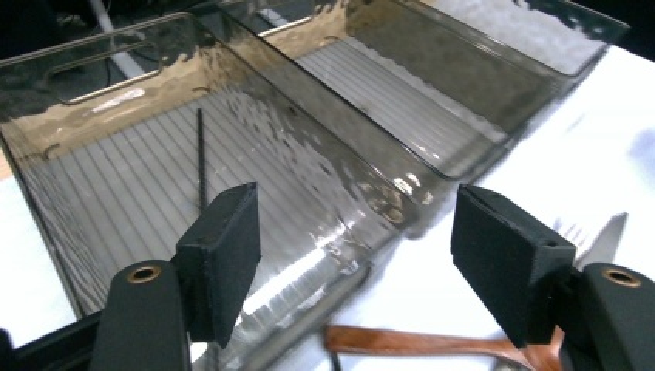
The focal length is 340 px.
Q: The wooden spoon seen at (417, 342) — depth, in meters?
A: 0.209 meters from the camera.
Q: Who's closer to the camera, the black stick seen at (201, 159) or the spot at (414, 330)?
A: Going with the spot at (414, 330).
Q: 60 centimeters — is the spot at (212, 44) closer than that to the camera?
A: yes
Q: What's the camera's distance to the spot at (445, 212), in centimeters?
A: Roughly 25.3 centimeters from the viewpoint.
